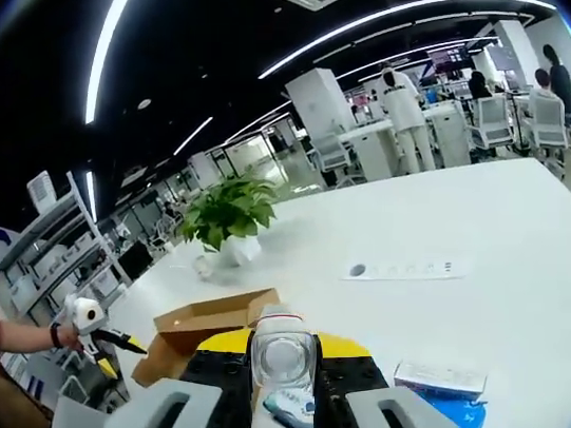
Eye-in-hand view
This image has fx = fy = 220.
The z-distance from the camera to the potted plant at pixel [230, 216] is 73 cm.
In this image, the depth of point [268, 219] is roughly 81 cm.
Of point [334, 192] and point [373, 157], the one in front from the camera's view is point [334, 192].
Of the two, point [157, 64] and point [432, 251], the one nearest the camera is point [432, 251].
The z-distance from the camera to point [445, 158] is 230 cm.
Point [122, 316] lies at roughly 86 cm from the camera.
